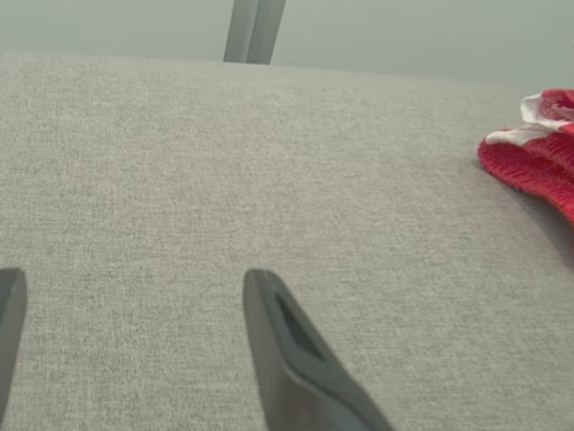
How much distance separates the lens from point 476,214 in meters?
0.289

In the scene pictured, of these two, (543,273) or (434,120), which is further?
(434,120)

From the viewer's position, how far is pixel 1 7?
0.532 meters

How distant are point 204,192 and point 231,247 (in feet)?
0.123

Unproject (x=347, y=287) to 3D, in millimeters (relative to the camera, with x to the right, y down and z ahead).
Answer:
(22, 28, 225)

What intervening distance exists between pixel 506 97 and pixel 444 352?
0.892 feet

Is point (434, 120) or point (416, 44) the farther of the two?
point (416, 44)

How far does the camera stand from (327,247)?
0.790ft

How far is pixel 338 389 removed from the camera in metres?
0.084

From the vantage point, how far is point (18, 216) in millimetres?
205

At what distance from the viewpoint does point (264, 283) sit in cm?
10.5

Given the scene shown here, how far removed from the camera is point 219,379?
17.4cm

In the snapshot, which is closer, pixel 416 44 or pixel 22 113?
pixel 22 113

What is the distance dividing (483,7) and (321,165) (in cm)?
50.7

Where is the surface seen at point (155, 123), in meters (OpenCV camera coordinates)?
(-0.068, -0.050, 0.290)

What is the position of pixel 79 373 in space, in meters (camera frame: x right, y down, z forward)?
(-0.063, 0.049, 0.159)

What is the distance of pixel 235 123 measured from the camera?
30.9cm

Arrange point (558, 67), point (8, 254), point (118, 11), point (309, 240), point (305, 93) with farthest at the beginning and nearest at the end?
point (558, 67), point (118, 11), point (305, 93), point (309, 240), point (8, 254)

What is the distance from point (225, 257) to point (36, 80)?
177mm

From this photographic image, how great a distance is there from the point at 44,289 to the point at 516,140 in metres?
0.242

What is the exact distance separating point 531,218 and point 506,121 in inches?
4.53

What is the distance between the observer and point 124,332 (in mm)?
176

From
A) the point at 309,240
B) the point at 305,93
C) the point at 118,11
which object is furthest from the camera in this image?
the point at 118,11
